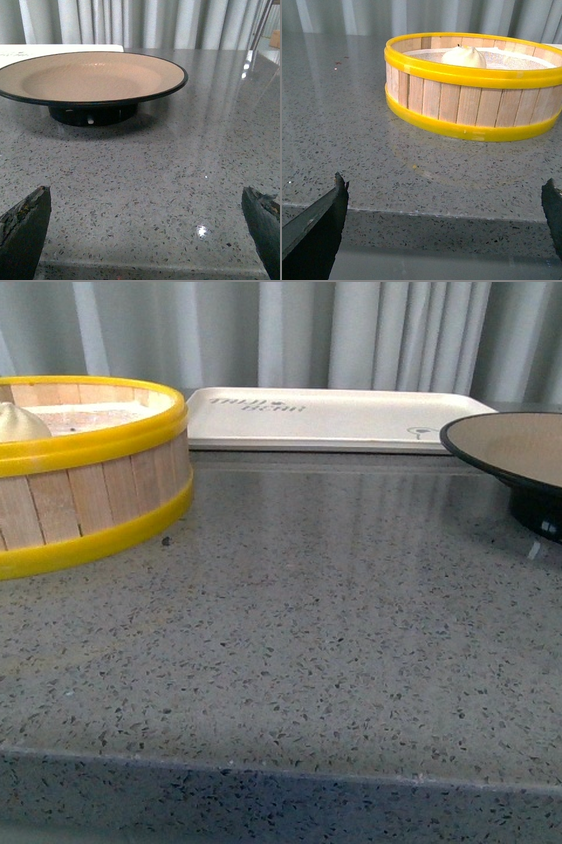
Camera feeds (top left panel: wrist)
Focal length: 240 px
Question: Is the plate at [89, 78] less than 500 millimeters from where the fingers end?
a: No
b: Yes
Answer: b: Yes

